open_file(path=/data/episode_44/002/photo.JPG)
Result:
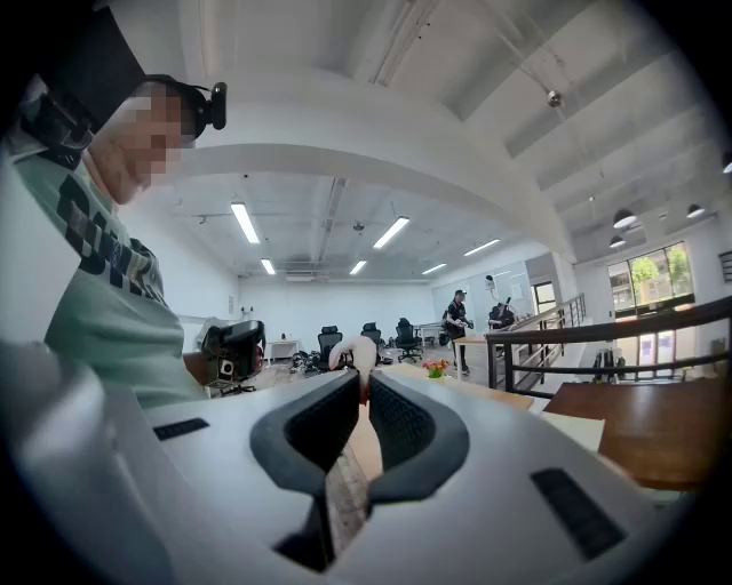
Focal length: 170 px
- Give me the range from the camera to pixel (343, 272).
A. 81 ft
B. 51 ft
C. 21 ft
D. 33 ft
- C.
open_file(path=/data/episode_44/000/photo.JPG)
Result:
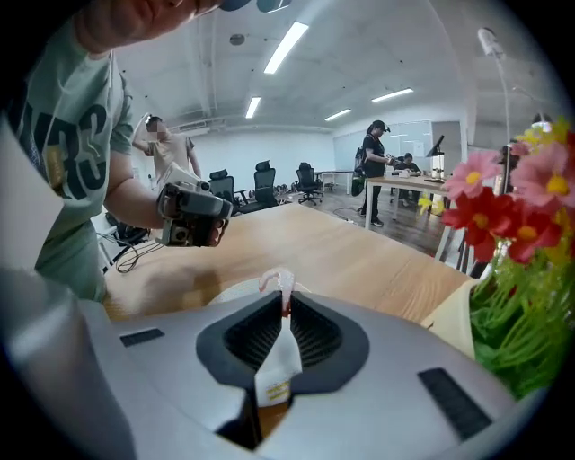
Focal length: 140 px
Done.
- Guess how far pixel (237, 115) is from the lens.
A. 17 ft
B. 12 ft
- B.
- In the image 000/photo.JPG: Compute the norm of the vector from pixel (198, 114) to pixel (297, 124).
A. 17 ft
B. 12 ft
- B.
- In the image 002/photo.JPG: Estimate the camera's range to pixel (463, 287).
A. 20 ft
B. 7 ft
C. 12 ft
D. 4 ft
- A.
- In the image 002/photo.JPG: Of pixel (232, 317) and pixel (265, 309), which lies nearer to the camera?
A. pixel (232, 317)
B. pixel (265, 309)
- A.
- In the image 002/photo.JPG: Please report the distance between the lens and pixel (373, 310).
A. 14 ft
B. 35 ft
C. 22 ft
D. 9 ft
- C.
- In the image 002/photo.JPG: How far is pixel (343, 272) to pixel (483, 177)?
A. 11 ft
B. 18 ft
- B.
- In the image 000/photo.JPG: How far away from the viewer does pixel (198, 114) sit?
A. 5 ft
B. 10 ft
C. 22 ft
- B.
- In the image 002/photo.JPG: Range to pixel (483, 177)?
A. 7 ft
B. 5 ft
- B.
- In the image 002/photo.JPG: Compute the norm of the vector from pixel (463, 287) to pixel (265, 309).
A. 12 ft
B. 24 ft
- B.
